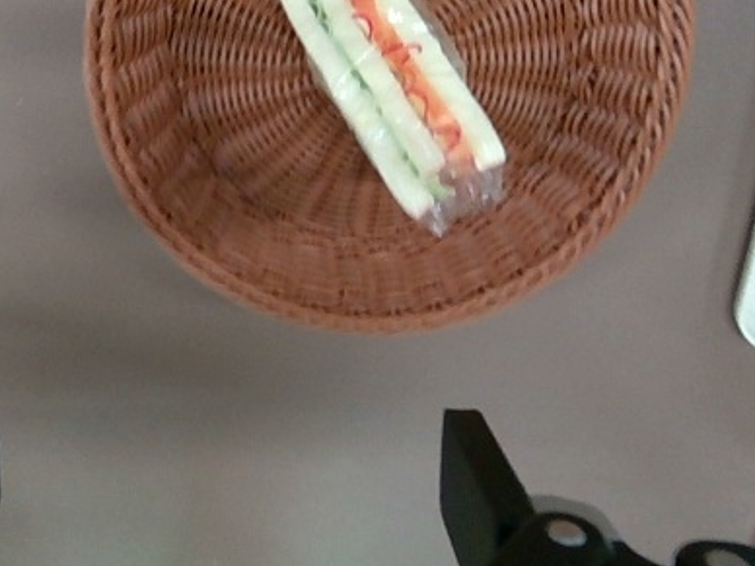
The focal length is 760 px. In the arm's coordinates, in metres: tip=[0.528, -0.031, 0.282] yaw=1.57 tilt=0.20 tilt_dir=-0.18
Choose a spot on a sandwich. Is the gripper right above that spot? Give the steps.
Sandwich: pixel (386, 67)
Spot straight below the gripper: (273, 99)
Gap right in the picture ≈ 0.052 m
Gap up in the picture ≈ 0.035 m
Picture right, in the arm's axes = (cos(yaw), sin(yaw)) = (cos(1.57), sin(1.57)) = (0.001, 1.000)
Picture up, in the arm's axes = (-sin(yaw), cos(yaw)) = (-1.000, 0.001)
Move = gap right × picture right + gap up × picture up = 0.052 × (0.001, 1.000) + 0.035 × (-1.000, 0.001) = (-0.035, 0.052) m
Goal = tip + move = (0.528, -0.031) + (-0.035, 0.052) = (0.493, 0.021) m
Length of the move = √((-0.035)² + 0.052²) = 0.063 m
Lined up (within 0.02 m)? 0.063 ≥ 0.02, so no
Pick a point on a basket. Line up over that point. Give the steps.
Basket: pixel (160, 90)
Spot straight below the gripper: (273, 99)
Gap right in the picture ≈ -0.061 m
Gap up in the picture ≈ 0.007 m
Picture right, in the arm's axes = (cos(yaw), sin(yaw)) = (cos(1.57), sin(1.57)) = (0.001, 1.000)
Picture up, in the arm's axes = (-sin(yaw), cos(yaw)) = (-1.000, 0.001)
Move = gap right × picture right + gap up × picture up = -0.061 × (0.001, 1.000) + 0.007 × (-1.000, 0.001) = (-0.007, -0.061) m
Goal = tip + move = (0.528, -0.031) + (-0.007, -0.061) = (0.521, -0.092) m
Length of the move = √((-0.007)² + (-0.061)²) = 0.061 m
Lined up to begin with (within 0.02 m)? 0.061 ≥ 0.02, so no
